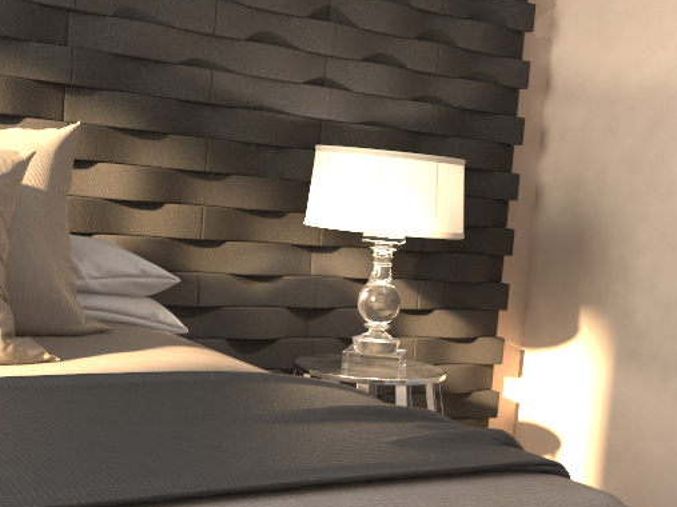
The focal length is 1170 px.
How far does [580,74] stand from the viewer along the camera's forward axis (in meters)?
4.18

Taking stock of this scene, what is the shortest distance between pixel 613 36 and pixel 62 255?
219 cm

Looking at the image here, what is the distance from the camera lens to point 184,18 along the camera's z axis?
11.5ft

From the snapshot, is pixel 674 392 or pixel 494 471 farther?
pixel 674 392

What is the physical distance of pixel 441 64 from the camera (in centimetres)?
398

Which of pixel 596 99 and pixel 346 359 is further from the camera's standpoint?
pixel 596 99

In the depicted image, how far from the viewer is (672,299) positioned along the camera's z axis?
12.3ft

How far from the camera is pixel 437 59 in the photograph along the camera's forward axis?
3965 millimetres

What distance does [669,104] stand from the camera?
379 centimetres

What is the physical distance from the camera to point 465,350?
4189 millimetres

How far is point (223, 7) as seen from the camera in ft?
11.7

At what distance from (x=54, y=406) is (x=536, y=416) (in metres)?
2.75

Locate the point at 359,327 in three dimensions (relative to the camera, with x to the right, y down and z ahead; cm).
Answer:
(7, 24, 391)

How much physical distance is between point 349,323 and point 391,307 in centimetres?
48

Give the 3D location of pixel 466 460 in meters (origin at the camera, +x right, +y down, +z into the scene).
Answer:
(0.19, 0.32, 1.78)

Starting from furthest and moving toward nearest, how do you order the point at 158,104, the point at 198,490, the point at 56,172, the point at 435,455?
the point at 158,104 → the point at 56,172 → the point at 435,455 → the point at 198,490

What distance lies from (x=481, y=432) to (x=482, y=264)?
7.38 feet

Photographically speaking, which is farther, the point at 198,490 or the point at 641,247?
the point at 641,247

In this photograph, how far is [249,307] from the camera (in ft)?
12.2

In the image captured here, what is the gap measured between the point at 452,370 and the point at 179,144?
1252 mm

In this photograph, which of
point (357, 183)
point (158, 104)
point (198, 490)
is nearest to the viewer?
point (198, 490)

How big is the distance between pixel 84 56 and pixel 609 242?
179 centimetres

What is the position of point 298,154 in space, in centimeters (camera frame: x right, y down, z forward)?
(-12, -31, 375)
